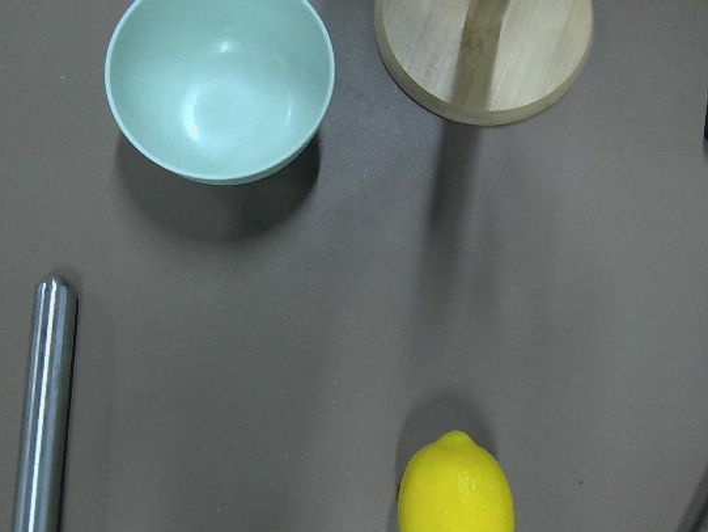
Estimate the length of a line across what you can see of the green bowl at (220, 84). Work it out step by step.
Physical span ≈ 13.0 cm
Opposite edges: (106, 91), (331, 91)
Span in pixels = 331 - 106 = 225 px
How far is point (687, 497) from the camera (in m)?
0.38
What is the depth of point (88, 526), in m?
0.37
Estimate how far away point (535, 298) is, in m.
0.39
